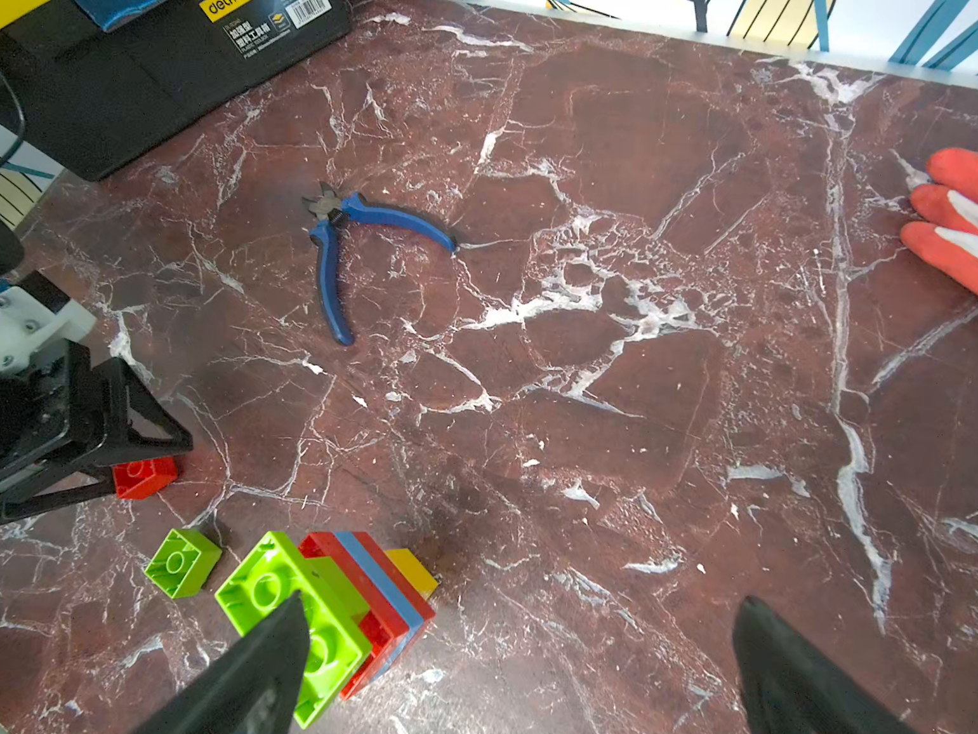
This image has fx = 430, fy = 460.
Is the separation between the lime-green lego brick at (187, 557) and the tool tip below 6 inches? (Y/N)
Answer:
N.
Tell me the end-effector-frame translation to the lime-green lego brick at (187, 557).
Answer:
9.2 inches left, 6.0 inches down and 5.9 inches forward.
